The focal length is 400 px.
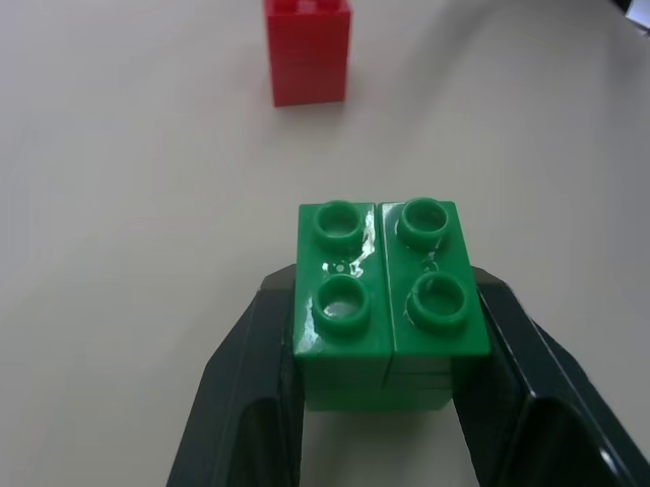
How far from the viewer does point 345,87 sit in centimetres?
16.4

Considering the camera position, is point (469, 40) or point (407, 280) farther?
point (469, 40)

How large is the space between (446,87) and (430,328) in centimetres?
14.1

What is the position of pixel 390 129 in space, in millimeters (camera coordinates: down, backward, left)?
(-46, -158, -26)

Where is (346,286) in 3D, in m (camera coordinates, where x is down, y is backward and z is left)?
(0.007, -0.070, -0.004)

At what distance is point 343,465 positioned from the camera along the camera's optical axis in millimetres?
82

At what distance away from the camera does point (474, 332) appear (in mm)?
67

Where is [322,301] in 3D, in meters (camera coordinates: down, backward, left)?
(0.010, -0.069, 0.000)

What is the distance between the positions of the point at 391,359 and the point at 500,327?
0.019 metres

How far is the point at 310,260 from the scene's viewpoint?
76 millimetres

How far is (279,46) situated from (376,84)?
47mm

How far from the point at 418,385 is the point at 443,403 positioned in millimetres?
12

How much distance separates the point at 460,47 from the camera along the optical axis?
7.55 inches

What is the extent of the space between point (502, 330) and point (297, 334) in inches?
1.36

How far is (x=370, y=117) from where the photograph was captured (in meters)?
0.163

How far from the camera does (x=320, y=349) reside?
0.066 meters

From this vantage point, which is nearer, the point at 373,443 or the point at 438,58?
the point at 373,443

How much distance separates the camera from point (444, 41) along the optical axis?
19.5cm

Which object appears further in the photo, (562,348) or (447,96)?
(447,96)

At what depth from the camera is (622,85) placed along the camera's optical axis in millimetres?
175

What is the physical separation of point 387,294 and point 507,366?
0.022 metres
